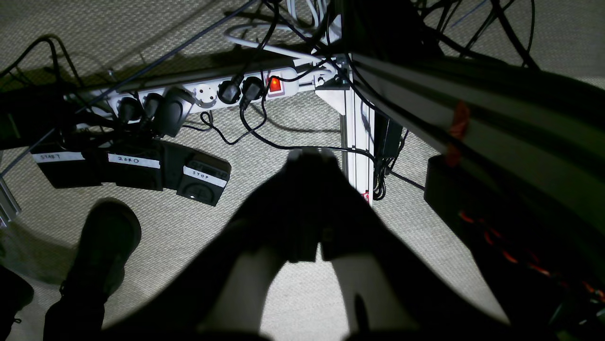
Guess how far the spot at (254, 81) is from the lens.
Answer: ~44.3 centimetres
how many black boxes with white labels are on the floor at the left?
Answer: three
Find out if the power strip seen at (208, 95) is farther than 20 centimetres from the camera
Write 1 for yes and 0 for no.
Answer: 1
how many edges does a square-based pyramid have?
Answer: eight
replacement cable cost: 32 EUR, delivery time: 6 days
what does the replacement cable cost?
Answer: 32 EUR
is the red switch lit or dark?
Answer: lit
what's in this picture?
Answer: A dim view down at a carpeted floor with a power strip full of plugs, tangled black cables, three labelled black pedals or boxes, and someone's dark shoe, with a dark gripper in the middle.
